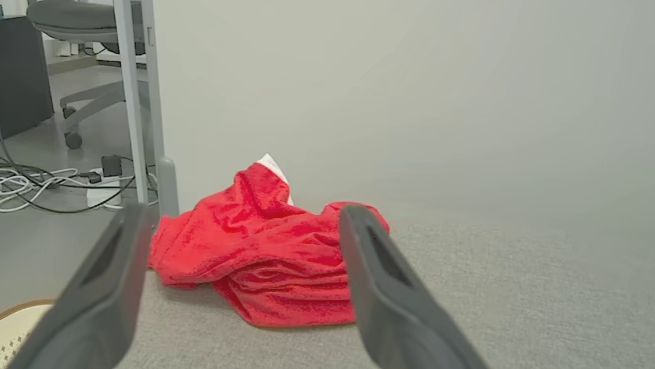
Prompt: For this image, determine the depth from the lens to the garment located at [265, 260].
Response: ~32 cm.

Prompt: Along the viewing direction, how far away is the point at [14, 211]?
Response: ~124 cm.

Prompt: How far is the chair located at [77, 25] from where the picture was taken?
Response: ~157 cm.

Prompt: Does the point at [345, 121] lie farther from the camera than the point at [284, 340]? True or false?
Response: True.

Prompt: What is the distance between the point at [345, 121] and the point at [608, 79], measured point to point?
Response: ~37 cm.

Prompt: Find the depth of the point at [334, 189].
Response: ~88 cm.

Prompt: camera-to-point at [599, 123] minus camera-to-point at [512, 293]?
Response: ~34 cm.

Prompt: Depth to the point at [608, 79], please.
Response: ~70 cm.

